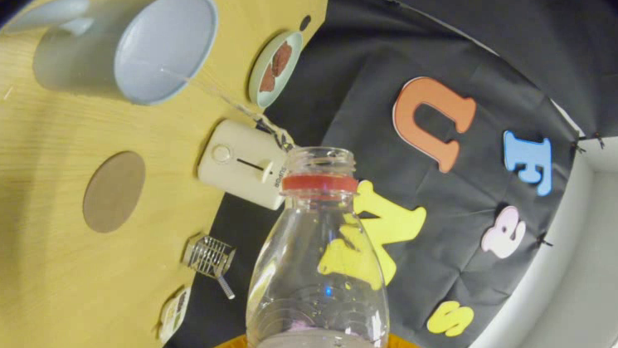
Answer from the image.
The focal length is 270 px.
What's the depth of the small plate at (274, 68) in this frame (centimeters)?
54.5
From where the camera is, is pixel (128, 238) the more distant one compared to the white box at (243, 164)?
No.
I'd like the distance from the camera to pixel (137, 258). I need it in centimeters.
34.3
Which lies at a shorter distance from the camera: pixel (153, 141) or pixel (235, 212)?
pixel (153, 141)
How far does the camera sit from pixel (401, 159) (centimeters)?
83.5
